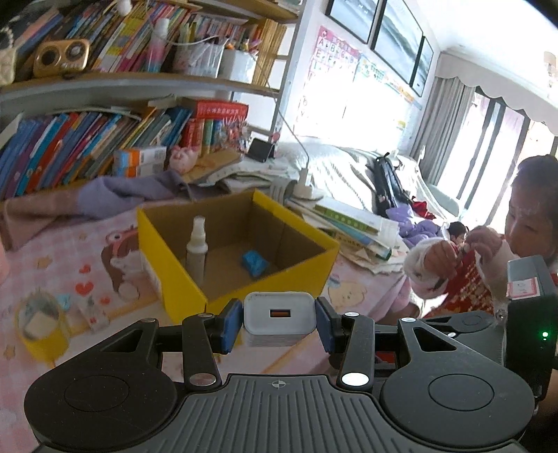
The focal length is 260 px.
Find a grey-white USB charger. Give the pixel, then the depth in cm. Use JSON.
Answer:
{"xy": [279, 315], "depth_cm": 13.7}

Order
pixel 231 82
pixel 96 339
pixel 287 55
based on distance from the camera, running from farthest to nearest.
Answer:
pixel 287 55 > pixel 231 82 > pixel 96 339

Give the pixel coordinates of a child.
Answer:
[522,227]

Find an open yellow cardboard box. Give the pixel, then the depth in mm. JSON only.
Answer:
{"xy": [181, 278], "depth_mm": 269}

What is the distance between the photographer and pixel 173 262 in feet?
0.910

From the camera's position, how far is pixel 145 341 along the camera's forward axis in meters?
0.075

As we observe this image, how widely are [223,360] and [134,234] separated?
335 millimetres

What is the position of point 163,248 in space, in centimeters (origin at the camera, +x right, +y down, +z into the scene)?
(-14.1, 1.0, 29.4)

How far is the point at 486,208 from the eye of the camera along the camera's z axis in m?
2.782

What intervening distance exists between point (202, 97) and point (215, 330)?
976 mm

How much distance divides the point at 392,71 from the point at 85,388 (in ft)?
8.189

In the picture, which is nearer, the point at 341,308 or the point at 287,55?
the point at 341,308

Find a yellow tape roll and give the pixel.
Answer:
(40, 328)

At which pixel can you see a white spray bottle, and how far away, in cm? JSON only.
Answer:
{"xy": [197, 249], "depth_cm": 36.7}

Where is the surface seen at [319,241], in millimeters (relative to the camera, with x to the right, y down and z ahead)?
(64, 1, 420)

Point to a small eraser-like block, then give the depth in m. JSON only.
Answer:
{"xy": [92, 312], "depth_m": 0.286}

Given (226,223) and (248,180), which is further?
(248,180)

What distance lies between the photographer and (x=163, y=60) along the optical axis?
52.6 centimetres

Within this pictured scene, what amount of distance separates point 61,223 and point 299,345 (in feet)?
1.812

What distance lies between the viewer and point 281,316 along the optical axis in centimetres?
13.7

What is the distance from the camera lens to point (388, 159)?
6.004 ft

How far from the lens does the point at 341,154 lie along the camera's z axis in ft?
4.873

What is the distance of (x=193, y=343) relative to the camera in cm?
7.8
